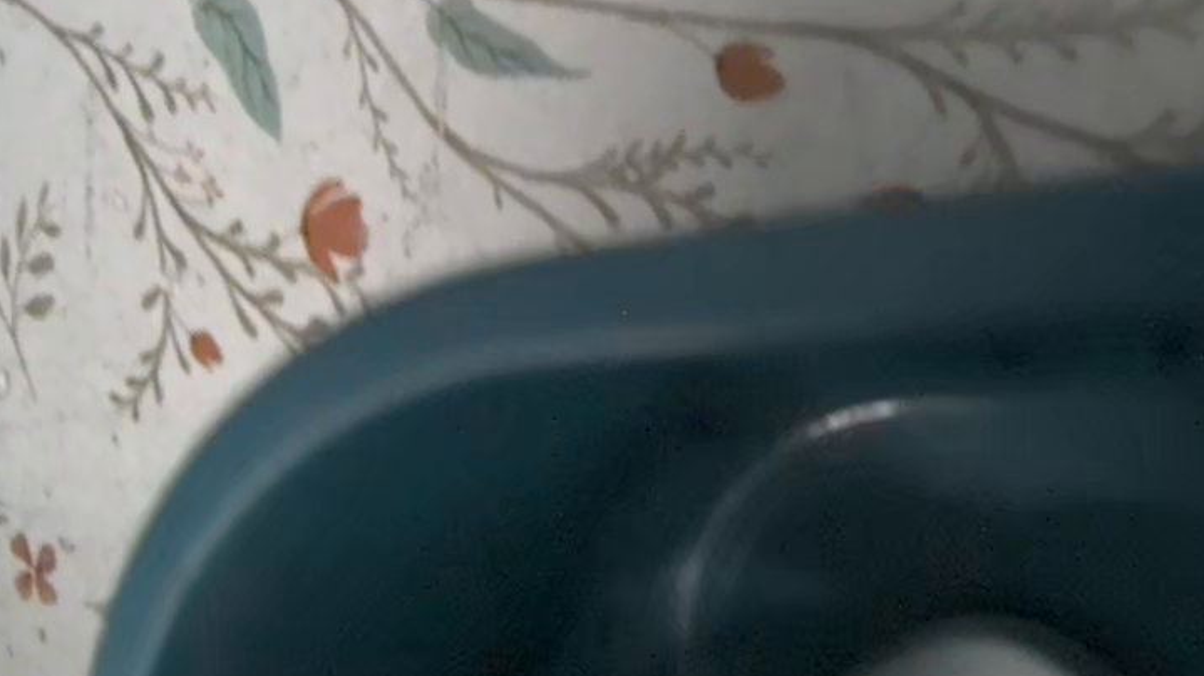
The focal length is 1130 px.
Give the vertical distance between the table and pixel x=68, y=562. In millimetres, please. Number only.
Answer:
0
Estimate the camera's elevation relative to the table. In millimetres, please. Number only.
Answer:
114
